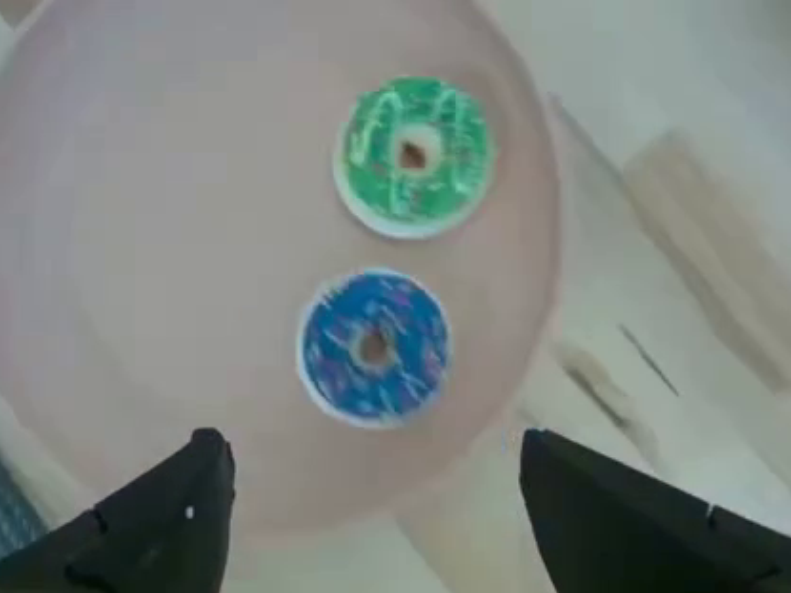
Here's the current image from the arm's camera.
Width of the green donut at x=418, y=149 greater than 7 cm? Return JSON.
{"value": false}

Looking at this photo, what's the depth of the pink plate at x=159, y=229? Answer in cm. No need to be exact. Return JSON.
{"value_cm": 21}

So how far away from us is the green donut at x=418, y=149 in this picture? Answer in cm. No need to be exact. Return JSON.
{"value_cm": 19}

